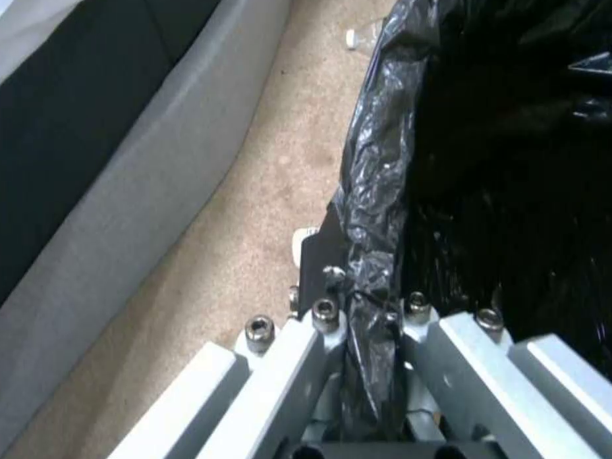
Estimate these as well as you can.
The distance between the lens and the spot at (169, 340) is 0.470 m.
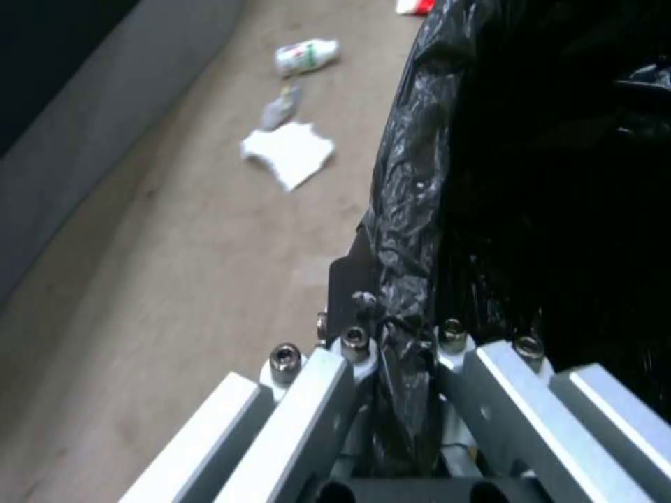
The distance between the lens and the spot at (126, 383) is 0.482 m.
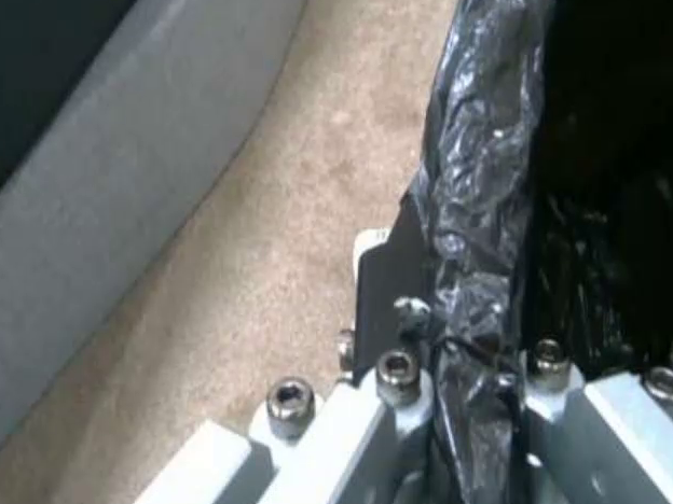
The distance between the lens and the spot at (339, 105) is 0.617 m.
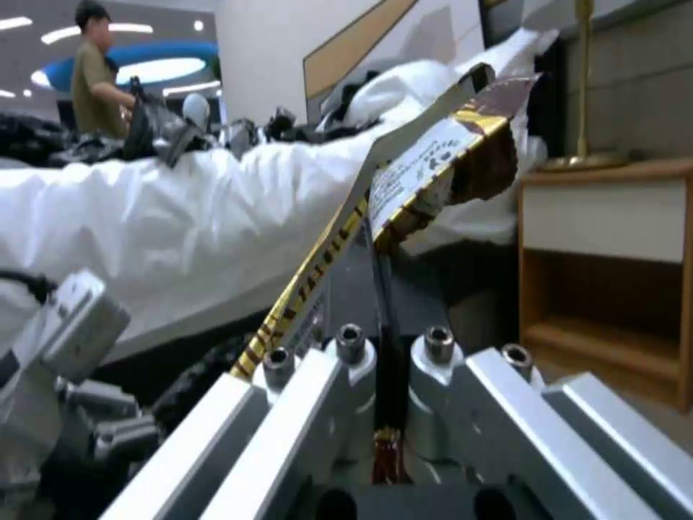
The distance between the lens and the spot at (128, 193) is 0.498 m.
